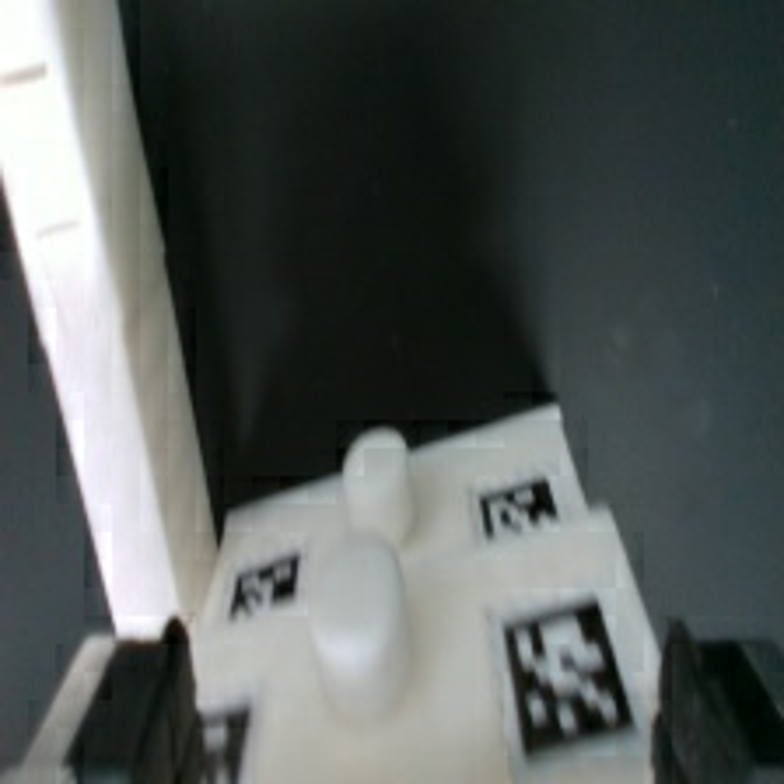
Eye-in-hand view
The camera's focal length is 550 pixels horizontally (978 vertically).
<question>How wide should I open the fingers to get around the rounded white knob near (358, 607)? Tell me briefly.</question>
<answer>Something like 2.0 cm.</answer>
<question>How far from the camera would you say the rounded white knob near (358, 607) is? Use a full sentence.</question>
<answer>The camera is 11.6 cm from the rounded white knob near (358, 607).</answer>
